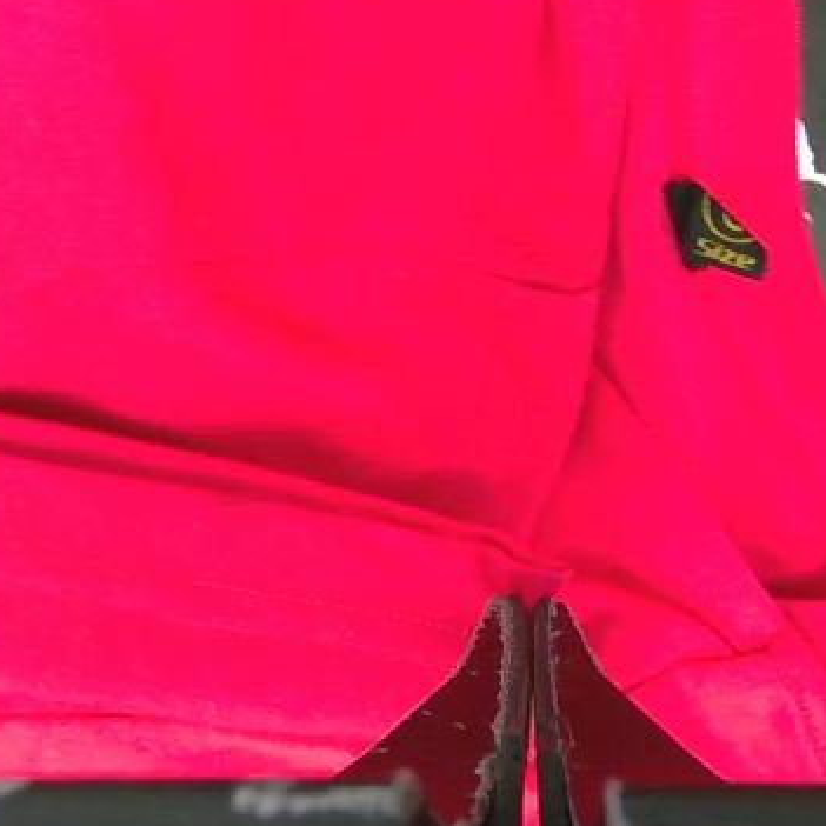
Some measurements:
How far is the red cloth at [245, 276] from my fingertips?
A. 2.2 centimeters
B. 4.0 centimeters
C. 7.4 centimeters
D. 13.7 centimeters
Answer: C. 7.4 centimeters
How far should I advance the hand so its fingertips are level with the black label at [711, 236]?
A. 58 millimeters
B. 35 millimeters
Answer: A. 58 millimeters
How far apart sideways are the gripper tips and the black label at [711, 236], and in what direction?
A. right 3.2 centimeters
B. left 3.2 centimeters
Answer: A. right 3.2 centimeters
